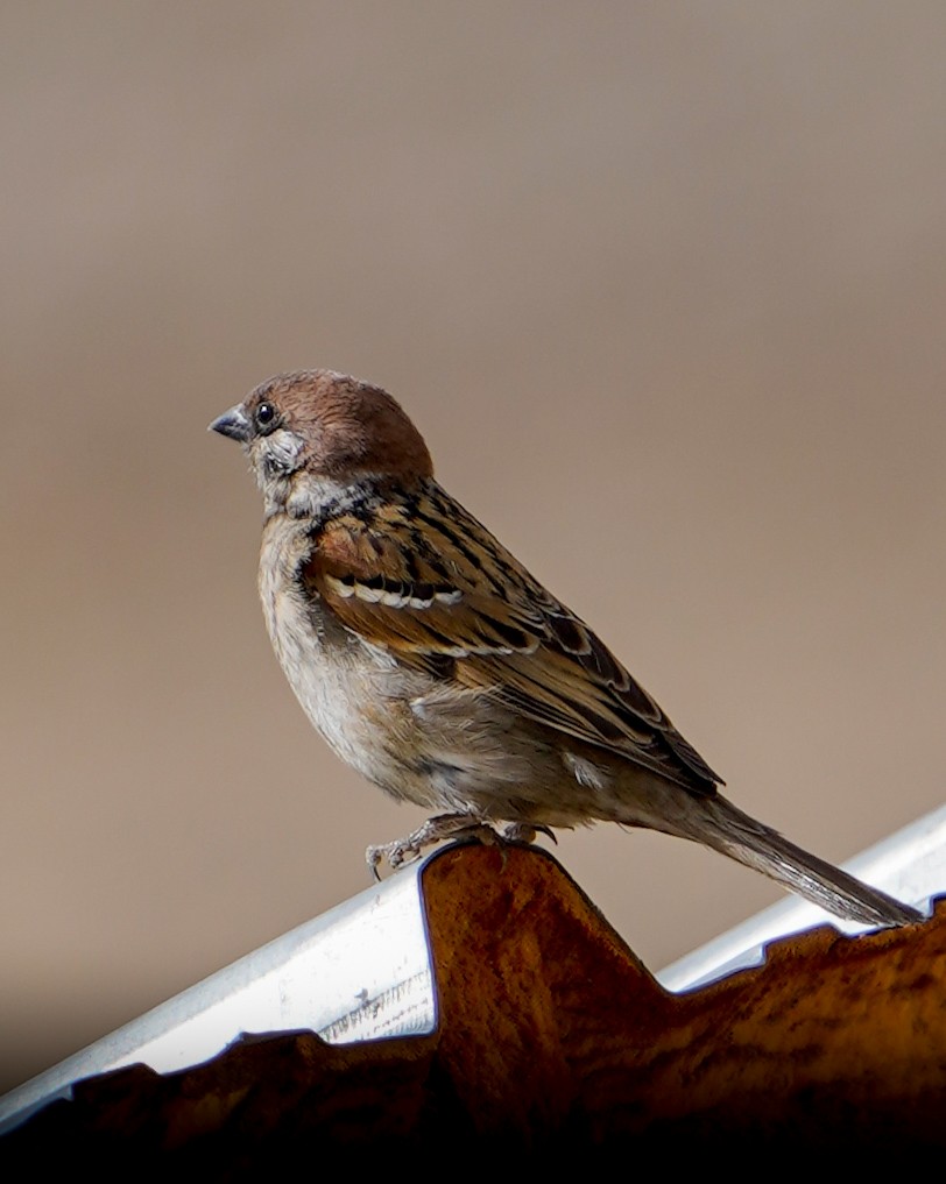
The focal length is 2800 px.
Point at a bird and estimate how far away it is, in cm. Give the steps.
Location: (464, 653)
Opposite edges: (214, 423), (879, 926)
Size in the image = √((879 − 214)² + (926 − 423)²) = 834 px
Physical size ≈ 13.0 cm
Distance = focal length × physical size / size in the image = 2800 × 13.0 / 834 = 43.6 cm
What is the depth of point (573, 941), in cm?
30.6
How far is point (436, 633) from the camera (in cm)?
43.7
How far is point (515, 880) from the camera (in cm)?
30.5
